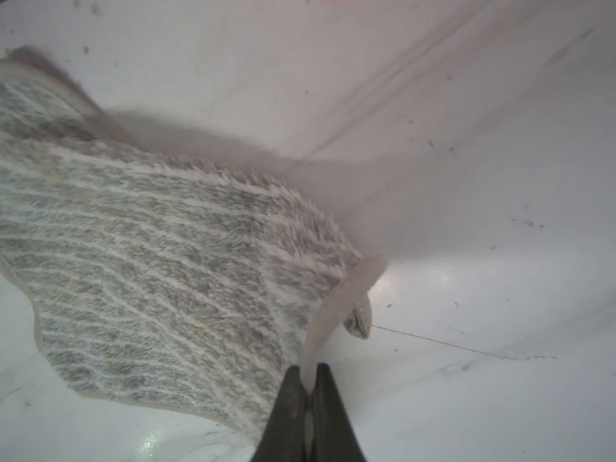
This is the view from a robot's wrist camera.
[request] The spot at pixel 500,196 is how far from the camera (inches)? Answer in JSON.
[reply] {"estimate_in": 4}
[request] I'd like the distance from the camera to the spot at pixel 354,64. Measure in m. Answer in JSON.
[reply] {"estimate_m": 0.11}
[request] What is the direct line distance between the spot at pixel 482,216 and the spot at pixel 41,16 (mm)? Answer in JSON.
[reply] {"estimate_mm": 227}
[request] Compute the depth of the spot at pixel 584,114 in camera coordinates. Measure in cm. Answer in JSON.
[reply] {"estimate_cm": 10}
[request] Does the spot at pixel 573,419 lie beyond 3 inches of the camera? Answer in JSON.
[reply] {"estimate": true}
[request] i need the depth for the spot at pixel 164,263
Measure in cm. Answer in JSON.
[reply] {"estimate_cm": 13}
